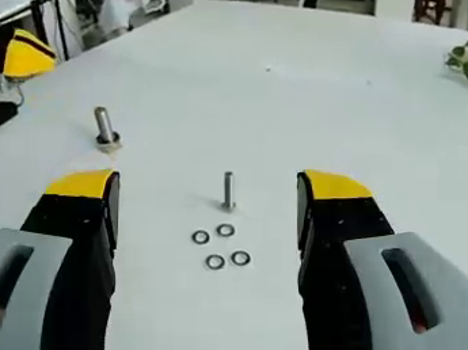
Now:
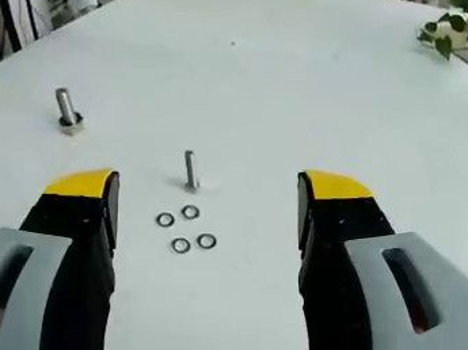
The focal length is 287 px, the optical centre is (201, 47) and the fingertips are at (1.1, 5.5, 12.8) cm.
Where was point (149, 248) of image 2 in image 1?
[182, 263]
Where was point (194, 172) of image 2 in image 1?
[232, 193]
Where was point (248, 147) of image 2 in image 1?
[283, 169]
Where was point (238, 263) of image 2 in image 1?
[269, 280]
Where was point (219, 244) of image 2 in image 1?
[252, 261]
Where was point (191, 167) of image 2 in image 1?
[229, 187]
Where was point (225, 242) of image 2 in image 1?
[258, 259]
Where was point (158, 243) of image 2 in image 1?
[192, 259]
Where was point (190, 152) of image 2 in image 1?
[230, 173]
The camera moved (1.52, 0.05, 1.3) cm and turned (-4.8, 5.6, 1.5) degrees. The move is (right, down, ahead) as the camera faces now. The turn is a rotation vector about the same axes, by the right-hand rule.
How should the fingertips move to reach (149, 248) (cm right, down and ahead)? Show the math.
In image 1: (182, 263)
Lens distortion: too large to triangulate
Depth ≈ 22.0 cm
Right of the camera ≈ -4.9 cm
Down from the camera ≈ 19.2 cm
Offset = (right, down, depth) - fingertips = (-4.9, 19.2, 22.0) - (1.1, 5.5, 12.8) = (-6.0, 13.7, 9.2) cm
Would closing now pinch that exact spot? no
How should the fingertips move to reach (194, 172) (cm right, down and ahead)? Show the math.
In image 1: (232, 193)
Lens distortion: too large to triangulate
Depth ≈ 27.6 cm
Right of the camera ≈ -0.7 cm
Down from the camera ≈ 13.0 cm
Offset = (right, down, depth) - fingertips = (-0.7, 13.0, 27.6) - (1.1, 5.5, 12.8) = (-1.8, 7.5, 14.8) cm
Would closing now pinch that exact spot? no
